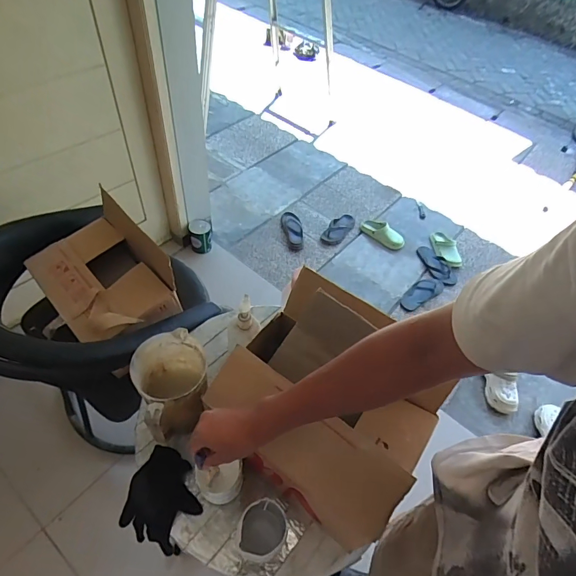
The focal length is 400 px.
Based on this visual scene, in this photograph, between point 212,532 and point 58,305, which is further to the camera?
point 58,305

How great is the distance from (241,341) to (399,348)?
45.7 centimetres

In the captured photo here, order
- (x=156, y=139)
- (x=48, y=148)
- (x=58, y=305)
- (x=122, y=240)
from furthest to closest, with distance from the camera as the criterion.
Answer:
(x=156, y=139)
(x=48, y=148)
(x=122, y=240)
(x=58, y=305)

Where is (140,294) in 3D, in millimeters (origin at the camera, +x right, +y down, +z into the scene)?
(-387, 16, 1045)

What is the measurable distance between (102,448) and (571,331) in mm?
1507

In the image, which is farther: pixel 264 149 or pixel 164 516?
pixel 264 149

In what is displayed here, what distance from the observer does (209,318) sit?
40.92 inches

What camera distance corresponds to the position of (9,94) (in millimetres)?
1129

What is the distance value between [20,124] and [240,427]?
1190mm

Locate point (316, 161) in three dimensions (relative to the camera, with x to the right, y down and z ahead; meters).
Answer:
(0.189, -0.850, 2.670)

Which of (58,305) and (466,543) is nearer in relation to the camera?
(466,543)

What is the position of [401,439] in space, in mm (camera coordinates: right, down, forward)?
(200, 266, 700)

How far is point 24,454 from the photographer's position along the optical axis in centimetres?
143.2

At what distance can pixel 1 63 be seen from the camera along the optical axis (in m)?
1.065

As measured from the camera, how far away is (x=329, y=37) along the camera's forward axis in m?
2.397

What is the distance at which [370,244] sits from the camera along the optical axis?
7.212 ft

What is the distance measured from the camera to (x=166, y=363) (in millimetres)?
838

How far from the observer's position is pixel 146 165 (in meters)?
1.690

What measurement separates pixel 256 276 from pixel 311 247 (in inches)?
14.25

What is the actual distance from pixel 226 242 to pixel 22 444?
1229 millimetres

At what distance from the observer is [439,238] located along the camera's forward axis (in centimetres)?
226.5

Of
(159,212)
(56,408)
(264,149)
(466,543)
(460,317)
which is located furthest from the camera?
(264,149)

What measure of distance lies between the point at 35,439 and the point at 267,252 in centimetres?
128.1
